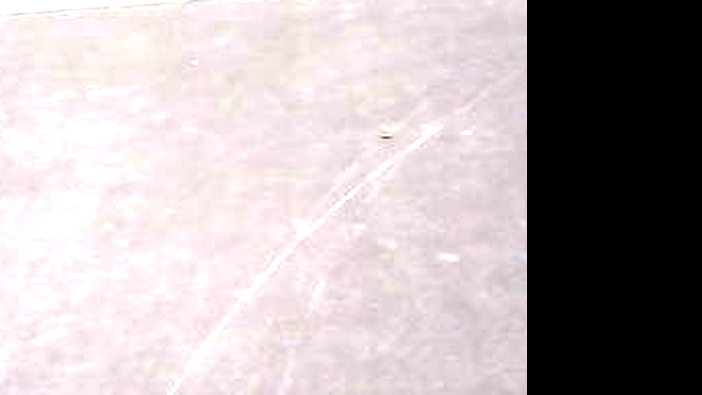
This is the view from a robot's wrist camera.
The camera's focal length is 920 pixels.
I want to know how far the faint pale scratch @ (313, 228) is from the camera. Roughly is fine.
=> 41 centimetres.
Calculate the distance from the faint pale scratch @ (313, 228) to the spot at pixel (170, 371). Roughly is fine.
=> 11 centimetres.
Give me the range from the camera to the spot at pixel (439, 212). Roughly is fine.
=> 42 centimetres.
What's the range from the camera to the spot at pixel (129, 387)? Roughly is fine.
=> 32 centimetres.
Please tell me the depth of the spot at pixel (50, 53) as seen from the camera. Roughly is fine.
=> 64 centimetres.
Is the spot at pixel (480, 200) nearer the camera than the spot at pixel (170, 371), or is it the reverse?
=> The spot at pixel (170, 371).
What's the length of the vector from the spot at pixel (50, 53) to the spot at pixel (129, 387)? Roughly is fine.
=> 37 centimetres.
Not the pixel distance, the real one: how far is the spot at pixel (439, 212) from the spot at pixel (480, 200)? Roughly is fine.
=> 2 centimetres.
